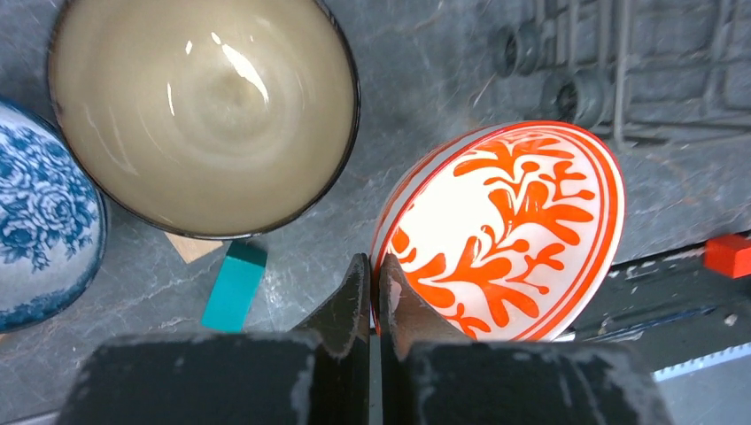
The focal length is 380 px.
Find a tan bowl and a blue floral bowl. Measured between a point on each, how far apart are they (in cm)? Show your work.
Tan bowl: pixel (205, 88), depth ≈ 21.2 cm
Blue floral bowl: pixel (53, 214), depth ≈ 21.7 cm
Difference across the image ≈ 11.4 cm
Depth difference = 21.7 − 21.2 = 0.5 cm
Total distance = √(difference across the image² + depth difference²) = √(11.4² + 0.5²) = 11.4 cm
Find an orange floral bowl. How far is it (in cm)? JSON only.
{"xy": [499, 229], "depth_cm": 19.4}
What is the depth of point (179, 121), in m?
0.208
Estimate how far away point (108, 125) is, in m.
0.176
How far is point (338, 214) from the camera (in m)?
0.260
